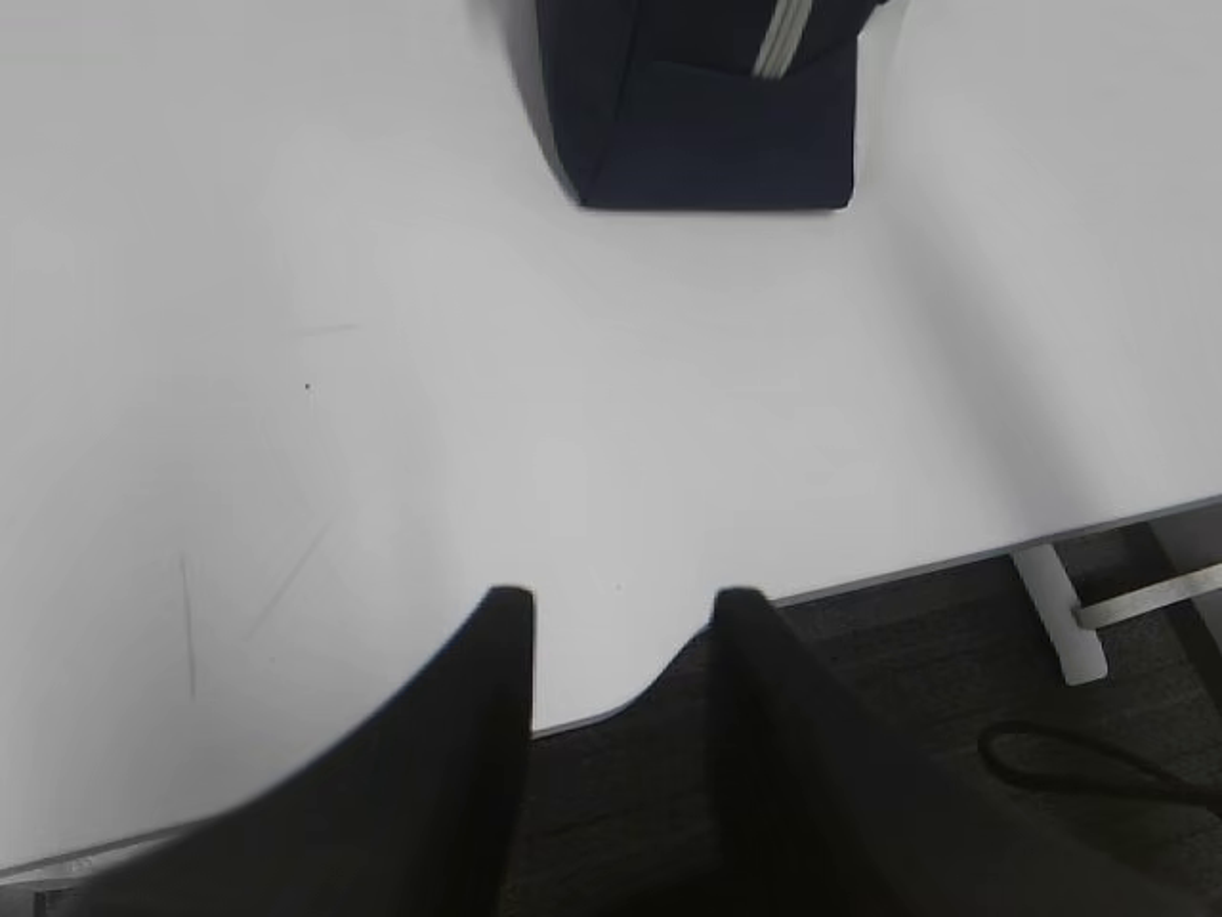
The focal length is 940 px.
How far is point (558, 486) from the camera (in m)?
0.374
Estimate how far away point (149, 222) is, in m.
0.408
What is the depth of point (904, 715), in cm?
111.1
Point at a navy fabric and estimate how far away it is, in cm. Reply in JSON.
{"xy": [663, 119], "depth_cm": 39.9}
